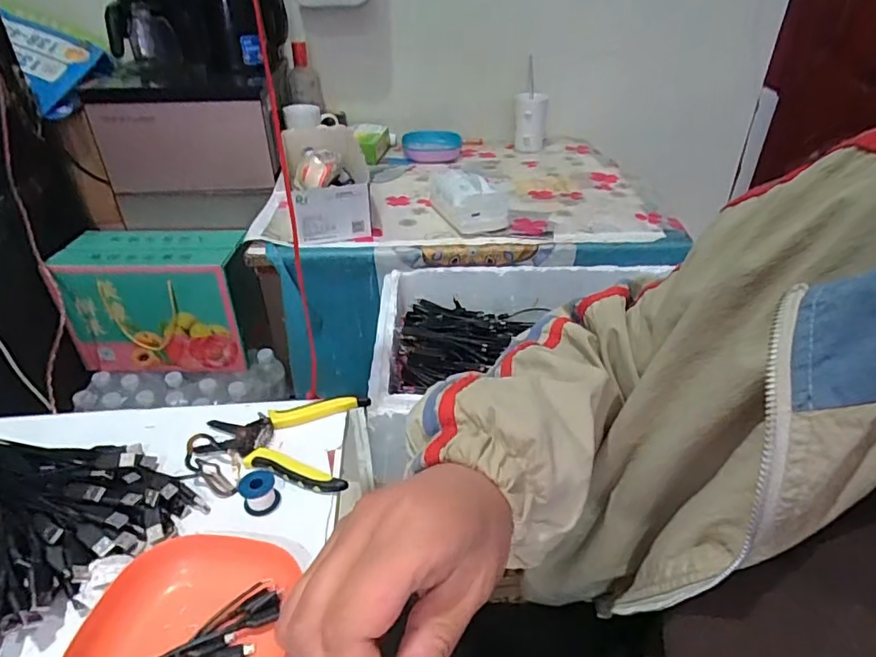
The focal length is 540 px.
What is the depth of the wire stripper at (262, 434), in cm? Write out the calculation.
Endpoints: (187, 450), (348, 486)
Real size ≈ 16.3 cm
Size in pixels = √((348 − 187)² + (486 − 450)²) = 165 px
Depth = focal length × real size ÷ size in pixels = 540 × 16.3 ÷ 165 = 53.3 cm
